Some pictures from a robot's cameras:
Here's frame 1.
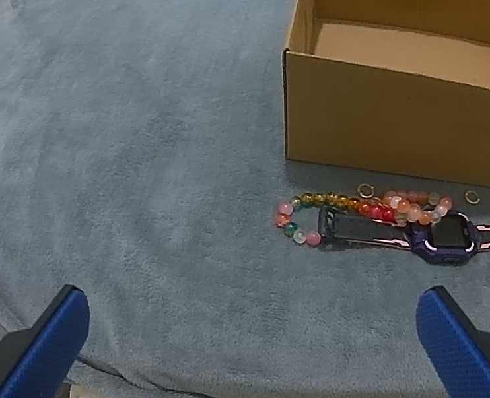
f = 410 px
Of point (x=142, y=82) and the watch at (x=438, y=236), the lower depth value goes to the watch at (x=438, y=236).
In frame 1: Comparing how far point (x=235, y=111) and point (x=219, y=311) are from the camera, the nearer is point (x=219, y=311).
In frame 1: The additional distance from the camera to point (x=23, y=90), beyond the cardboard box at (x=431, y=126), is 15 cm.
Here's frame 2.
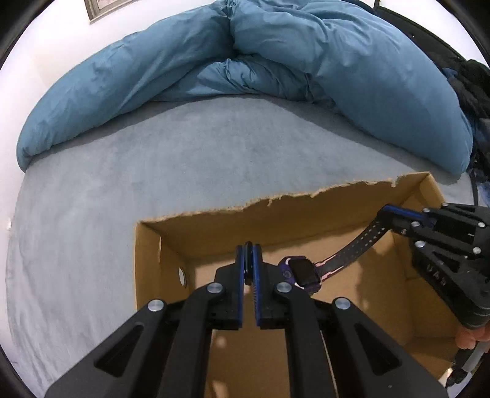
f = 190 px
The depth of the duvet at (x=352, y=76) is 20 cm.
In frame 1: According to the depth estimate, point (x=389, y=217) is 29 cm from the camera.
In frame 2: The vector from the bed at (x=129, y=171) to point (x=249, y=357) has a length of 34 cm.
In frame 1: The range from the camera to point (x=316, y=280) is 28 cm.
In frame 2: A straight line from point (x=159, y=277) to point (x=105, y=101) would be 40 cm long.
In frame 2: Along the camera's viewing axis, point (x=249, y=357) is 16 cm out.
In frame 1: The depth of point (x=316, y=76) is 26 cm.
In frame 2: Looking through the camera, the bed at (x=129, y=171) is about 29 cm away.
